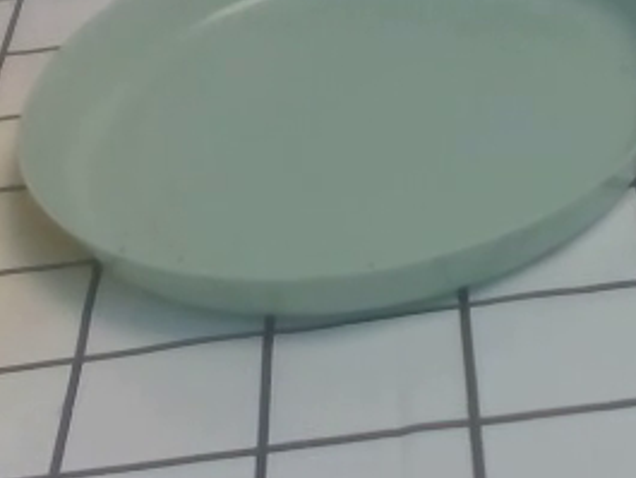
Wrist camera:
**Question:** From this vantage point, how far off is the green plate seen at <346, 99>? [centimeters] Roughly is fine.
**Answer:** 40 centimeters.

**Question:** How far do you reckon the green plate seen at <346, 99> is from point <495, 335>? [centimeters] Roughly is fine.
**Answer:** 10 centimeters.

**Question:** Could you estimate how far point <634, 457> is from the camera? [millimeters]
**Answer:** 285 millimeters.

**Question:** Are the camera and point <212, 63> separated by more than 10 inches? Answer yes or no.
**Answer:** Yes.

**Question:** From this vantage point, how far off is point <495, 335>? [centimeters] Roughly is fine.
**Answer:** 32 centimeters.

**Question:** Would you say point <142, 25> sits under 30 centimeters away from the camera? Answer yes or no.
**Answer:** No.

